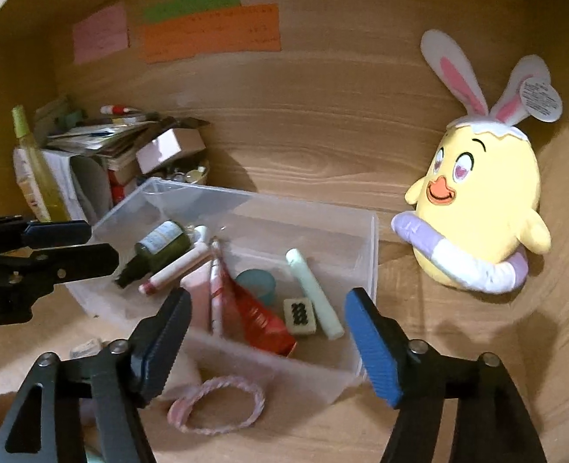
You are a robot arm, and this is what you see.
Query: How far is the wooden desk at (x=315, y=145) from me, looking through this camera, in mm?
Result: 347 millimetres
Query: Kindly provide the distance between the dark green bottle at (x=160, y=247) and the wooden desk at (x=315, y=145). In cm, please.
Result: 23.2 centimetres
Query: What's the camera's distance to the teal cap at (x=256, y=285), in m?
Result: 0.247 metres
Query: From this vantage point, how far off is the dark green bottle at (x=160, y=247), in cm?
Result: 25.5 centimetres
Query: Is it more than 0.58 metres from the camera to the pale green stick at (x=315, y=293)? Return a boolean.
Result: false
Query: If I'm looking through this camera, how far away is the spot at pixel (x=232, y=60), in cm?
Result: 29.5 centimetres
